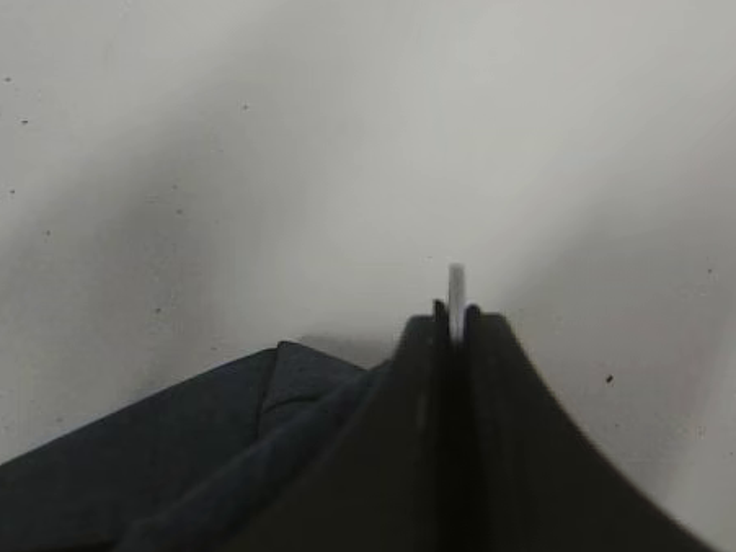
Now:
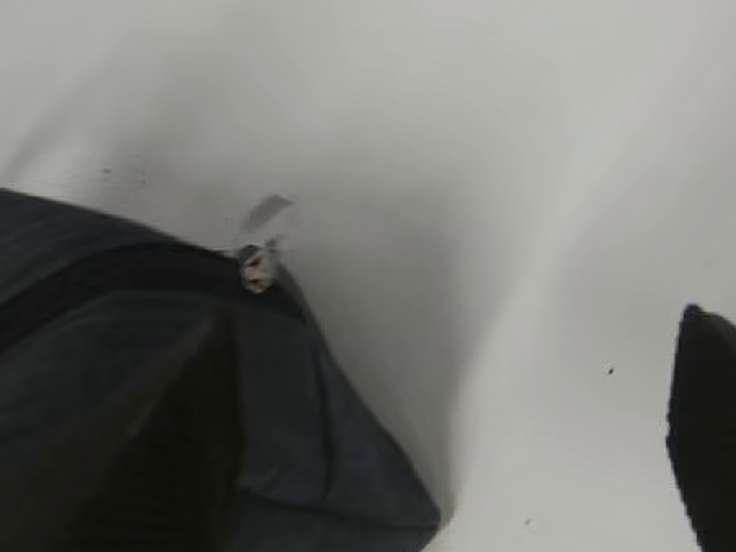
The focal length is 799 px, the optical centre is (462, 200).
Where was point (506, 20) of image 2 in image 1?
out of view
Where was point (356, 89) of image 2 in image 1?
[322, 55]
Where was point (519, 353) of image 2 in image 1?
hidden
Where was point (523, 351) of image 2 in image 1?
hidden
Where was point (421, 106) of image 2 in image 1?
[398, 81]
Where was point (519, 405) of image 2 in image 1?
hidden
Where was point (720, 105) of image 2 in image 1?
[723, 106]
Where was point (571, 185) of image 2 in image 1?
[566, 178]
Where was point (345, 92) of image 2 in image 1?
[308, 58]
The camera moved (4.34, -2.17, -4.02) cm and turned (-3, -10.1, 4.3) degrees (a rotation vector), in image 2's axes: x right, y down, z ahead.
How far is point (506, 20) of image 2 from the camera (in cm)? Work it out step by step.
In image 1: out of view, so can't triangulate
Depth: about 35.3 cm
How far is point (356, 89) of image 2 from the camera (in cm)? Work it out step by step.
In image 1: (322, 55)
Lens distortion: small
Without the rotation = (322, 55) rotated by (3, 10.1, -4.3) degrees = (452, 20)
Parallax in x = 452 - 356 = 96 px
Pixels from centre = 452 - 462 = -10 px
Depth = (focal length * move right - pixels from centre * move ahead) / parallax = (799 * 4.34 - (-10) * (-4.02)) / 96 = (3467.66 - 40.2) / 96 = 3427.46 / 96 = 35.7 cm
